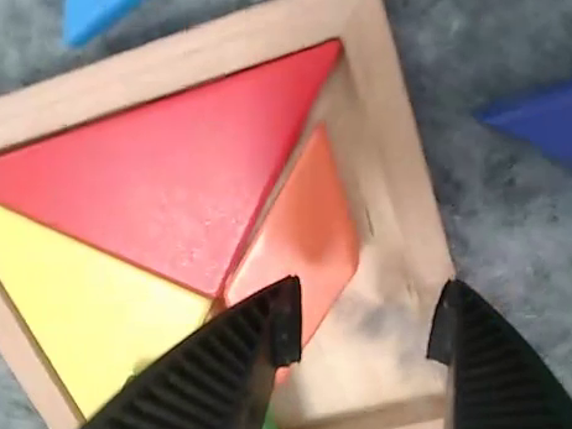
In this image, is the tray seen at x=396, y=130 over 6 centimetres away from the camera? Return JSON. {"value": true}
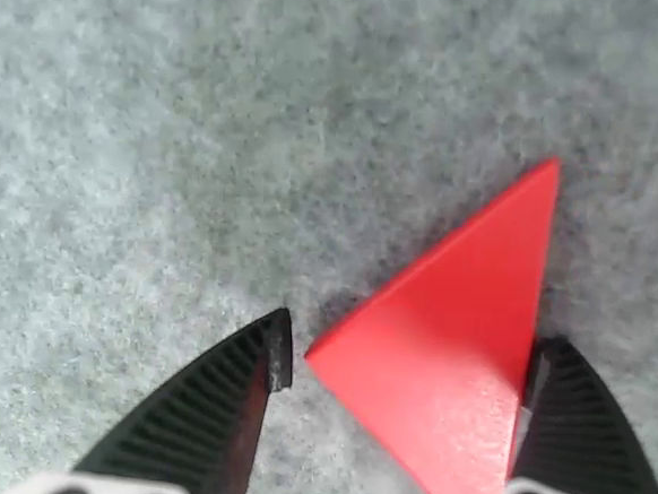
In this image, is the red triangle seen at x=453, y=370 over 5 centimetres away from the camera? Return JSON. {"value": true}
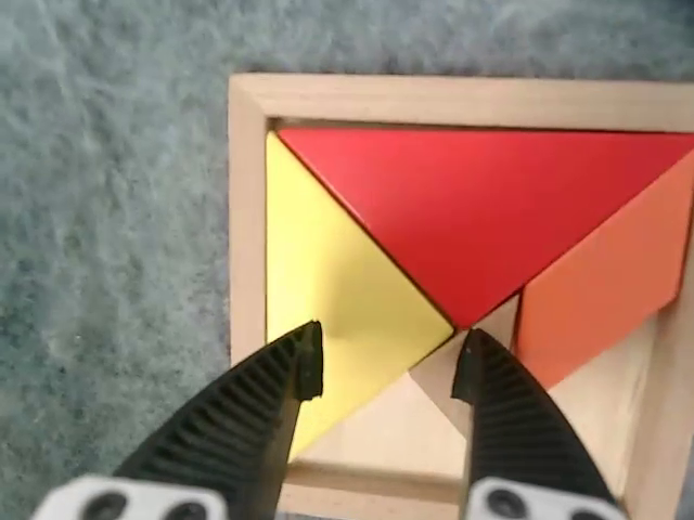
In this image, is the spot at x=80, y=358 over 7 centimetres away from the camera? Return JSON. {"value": true}
